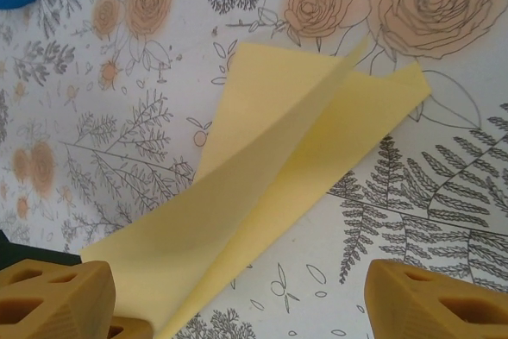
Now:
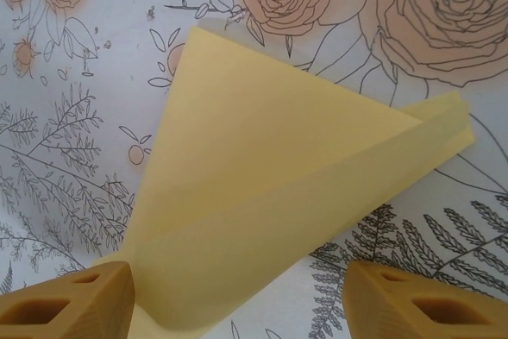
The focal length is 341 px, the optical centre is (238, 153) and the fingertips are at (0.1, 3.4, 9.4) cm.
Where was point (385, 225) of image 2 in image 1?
[394, 164]
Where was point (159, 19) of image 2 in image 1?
[220, 35]
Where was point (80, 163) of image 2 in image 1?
[152, 152]
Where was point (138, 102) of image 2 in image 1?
[203, 97]
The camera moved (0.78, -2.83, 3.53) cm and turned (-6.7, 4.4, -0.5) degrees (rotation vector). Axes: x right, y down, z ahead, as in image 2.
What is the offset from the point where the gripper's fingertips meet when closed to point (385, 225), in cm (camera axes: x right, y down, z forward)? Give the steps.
Match in image 1: (394, 164)
Lens distortion: small
Without the rotation = (394, 164) rotated by (6.7, -4.4, 0.5) degrees = (364, 126)
Shift in y = 126 - 225 = -99 px
Pixels from centre = 126 - 153 = -27 px
Depth = (focal length * move down - pixels from centre * move ahead) / shift = (341 * (-2.83) - (-27) * 3.53) / (-99) = (-965.03 - (-95.31)) / (-99) = -869.72 / (-99) = 8.8 cm
Right of the camera = (x - centre x) * depth / focal length = (385 - 238) * 8.8 / 341 = 3.8 cm
Down from the camera = (y - centre y) * depth / focal length = (225 - 153) * 8.8 / 341 = 1.9 cm
From the fingertips = (right, down, depth) - fingertips = (3.8, 1.9, 8.8) - (0.1, 3.4, 9.4) = (3.7, -1.5, -0.6) cm
Is that point where the fingertips would close? maybe
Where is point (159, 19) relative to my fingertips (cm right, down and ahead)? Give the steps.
Match in image 1: (220, 35)
Lens distortion: small
Without the rotation = (220, 35) rotated by (6.7, -4.4, 0.5) degrees = (193, -13)
Shift in x = 193 - 159 = 34 px
Pixels from centre = 193 - 238 = -45 px
Depth = (focal length * move right - pixels from centre * move ahead) / shift = (341 * 0.78 - (-45) * 3.53) / 34 = (265.98 - (-158.85)) / 34 = 424.83 / 34 = 12.5 cm
Right of the camera = (x - centre x) * depth / focal length = (159 - 238) * 12.5 / 341 = -2.9 cm
Down from the camera = (y - centre y) * depth / focal length = (19 - 153) * 12.5 / 341 = -4.9 cm
From the fingertips = (right, down, depth) - fingertips = (-2.9, -4.9, 12.5) - (0.1, 3.4, 9.4) = (-3.0, -8.3, 3.1) cm
Is that point where the fingertips would close? no
